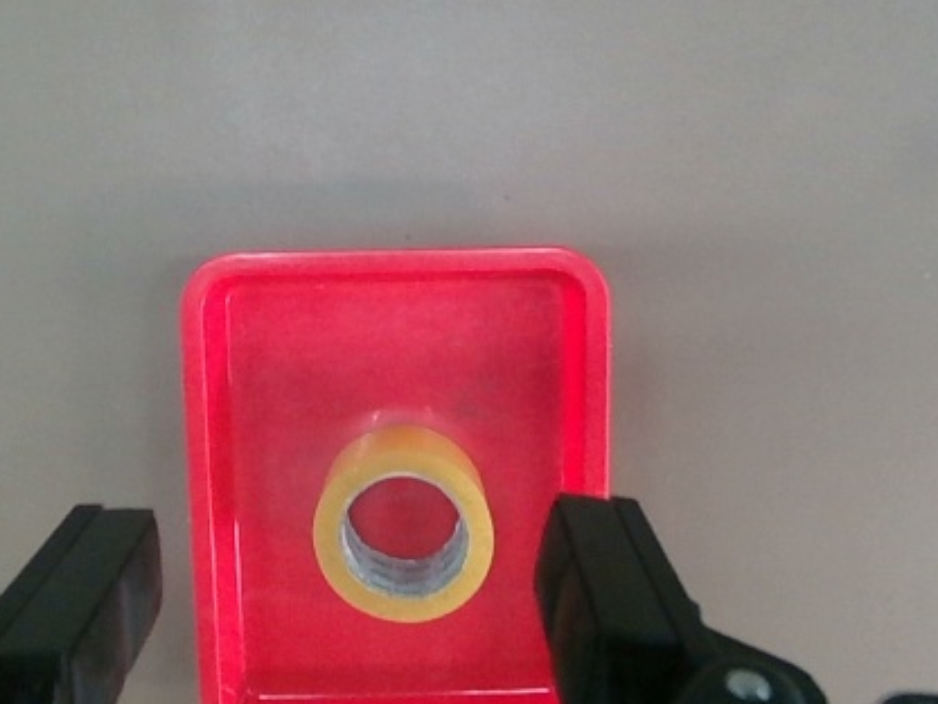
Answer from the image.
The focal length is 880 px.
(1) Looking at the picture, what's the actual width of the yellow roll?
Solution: 10.7 cm
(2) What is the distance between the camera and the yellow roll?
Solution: 54.8 cm
